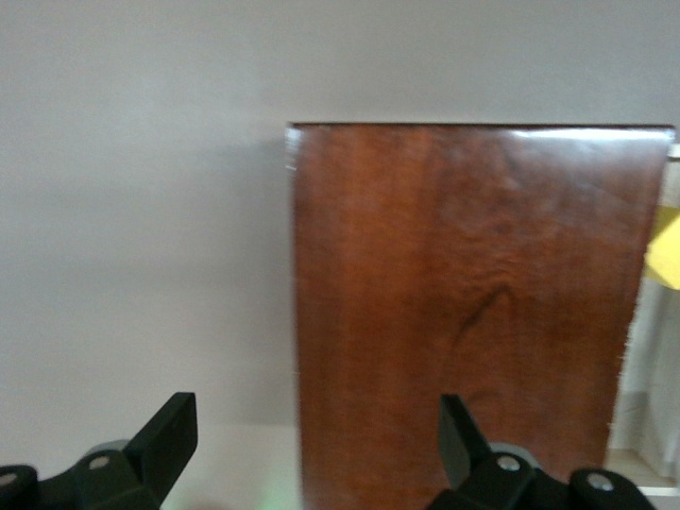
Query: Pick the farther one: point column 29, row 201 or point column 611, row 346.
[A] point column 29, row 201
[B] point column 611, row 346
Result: A
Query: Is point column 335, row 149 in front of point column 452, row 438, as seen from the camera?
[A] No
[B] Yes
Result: A
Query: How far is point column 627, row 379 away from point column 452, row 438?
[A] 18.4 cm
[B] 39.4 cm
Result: B
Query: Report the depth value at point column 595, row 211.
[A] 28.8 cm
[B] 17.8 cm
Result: A
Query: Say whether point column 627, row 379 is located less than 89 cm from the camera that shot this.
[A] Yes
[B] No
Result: A
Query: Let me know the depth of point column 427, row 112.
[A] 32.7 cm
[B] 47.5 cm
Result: B
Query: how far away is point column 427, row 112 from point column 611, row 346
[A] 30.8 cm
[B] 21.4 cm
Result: A
